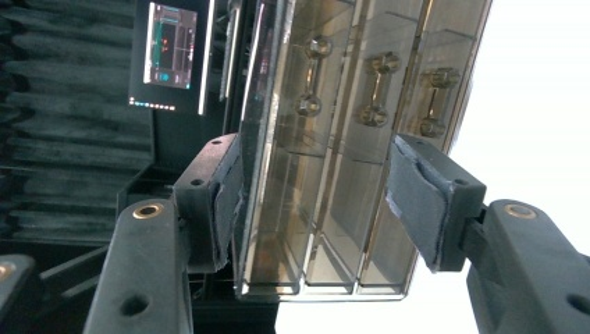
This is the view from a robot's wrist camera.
I'd like the distance from the camera to pixel x=445, y=221. Measure in cm. Tell me briefly.
Answer: Close to 7.8 centimeters.
Quick one: pixel x=82, y=163 or pixel x=402, y=57, which is farther out from the camera? Tell me briefly.
Answer: It's pixel x=82, y=163.
What's the depth of pixel x=262, y=167 in this frame? Measure in cm. Tell me briefly.
Answer: Estimated at 14.3 centimeters.
